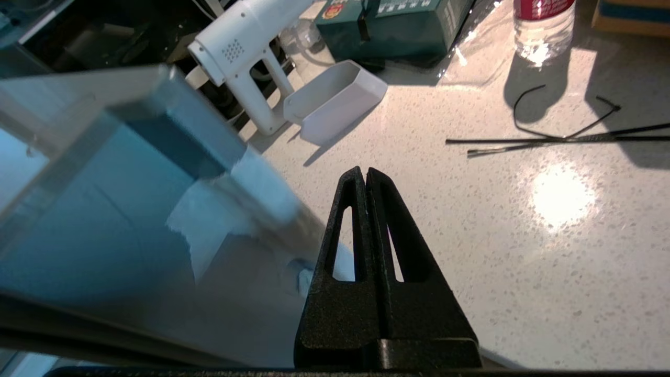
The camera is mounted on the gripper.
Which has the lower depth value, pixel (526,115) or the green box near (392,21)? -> pixel (526,115)
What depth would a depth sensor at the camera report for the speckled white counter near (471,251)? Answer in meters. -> 0.338 m
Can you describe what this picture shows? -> A black two-fingered gripper points over a speckled white countertop holding a dark green box, a clear bottle, thin black wire-like strips, a white device and an open white container, with a large blurry bluish object close to the camera on the left.
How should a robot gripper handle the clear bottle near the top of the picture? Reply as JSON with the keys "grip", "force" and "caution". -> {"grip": "close the fingers around the sides of the bottle", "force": "gentle, just enough to stop it slipping", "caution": "squeezing too hard could crush the thin clear sides, so keep it upright and move slowly"}
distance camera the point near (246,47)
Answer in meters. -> 0.525 m
